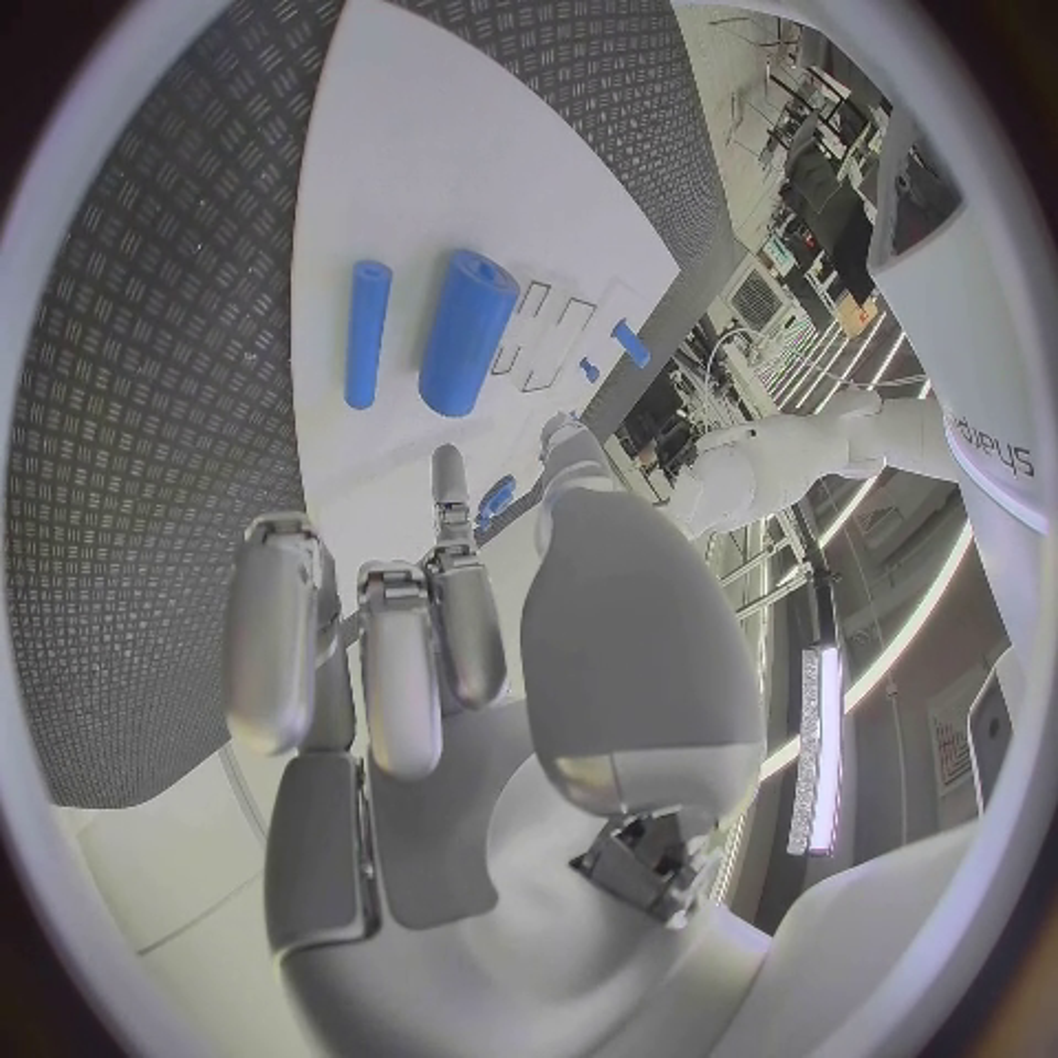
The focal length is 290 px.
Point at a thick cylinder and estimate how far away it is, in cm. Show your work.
Position in the image: (466, 329)
Edge pixels: (432, 406), (490, 260)
Apparent span = sqrt((490 - 432)^2 + (406 - 260)^2) = 157 px
Physical span ≈ 6.0 cm
Depth = focal length * physical span / apparent span = 290 * 6.0 / 157 = 11.1 cm
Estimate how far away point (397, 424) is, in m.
0.164
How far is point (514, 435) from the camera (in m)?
0.305
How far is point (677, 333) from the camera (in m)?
0.489
